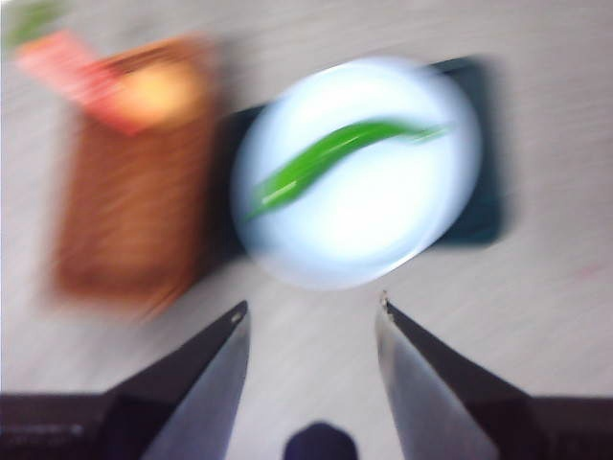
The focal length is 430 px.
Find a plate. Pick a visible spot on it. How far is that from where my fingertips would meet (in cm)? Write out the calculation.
Where the fingertips would meet: at (313, 311), depth ~ 13.4 cm
Plate: at (422, 231), depth ~ 34.1 cm
Ahead = object depth - fingertip depth = 34.1 - 13.4 = 20.7 cm
Right of the fingertips ~ 8.6 cm
Down from the fingertips ~ -2.4 cm
Straight-line distance = sqrt(ahead**2 + right**2 + down**2) = sqrt(20.7**2 + 8.6**2 + (-2.4)**2) = 22.5 cm
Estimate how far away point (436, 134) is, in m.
0.35
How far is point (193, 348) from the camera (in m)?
0.10
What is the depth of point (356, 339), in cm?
35.6
